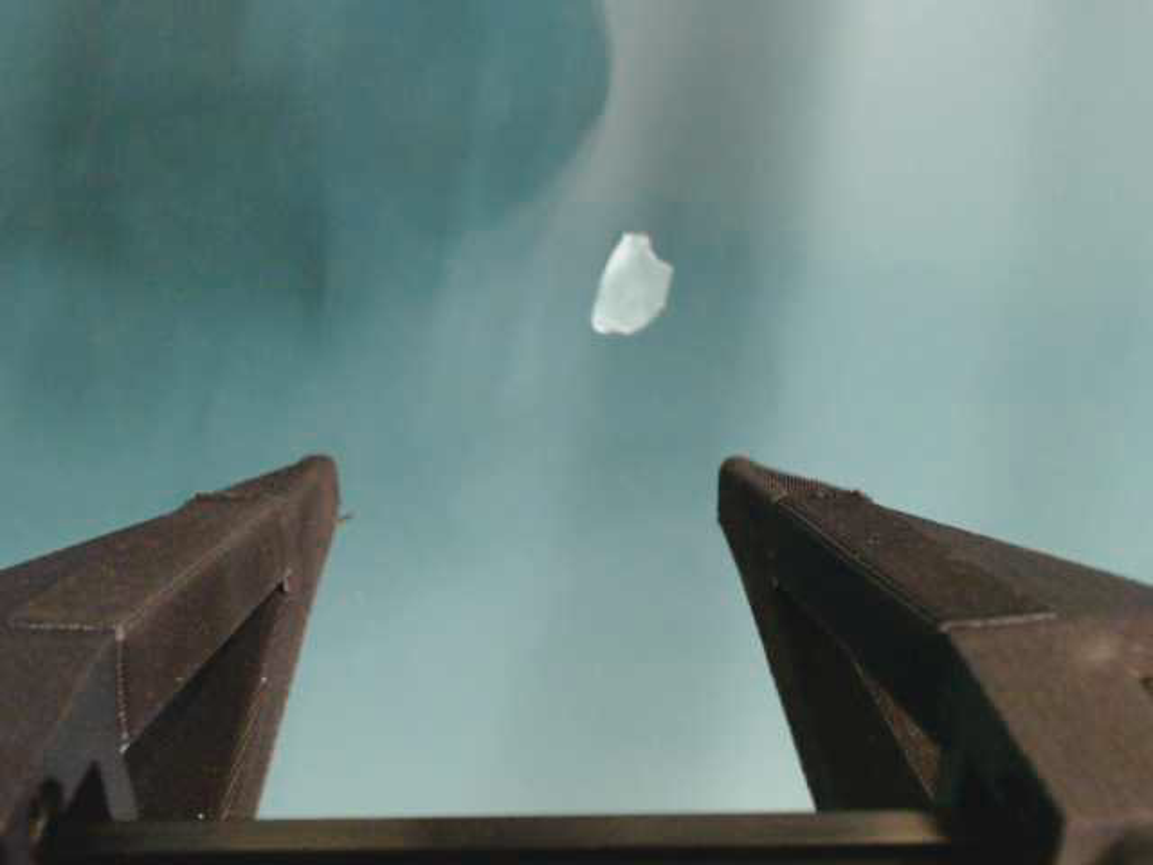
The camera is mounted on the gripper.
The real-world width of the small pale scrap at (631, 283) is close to 1.2 centimeters.
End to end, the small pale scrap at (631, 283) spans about 1.8 centimeters.
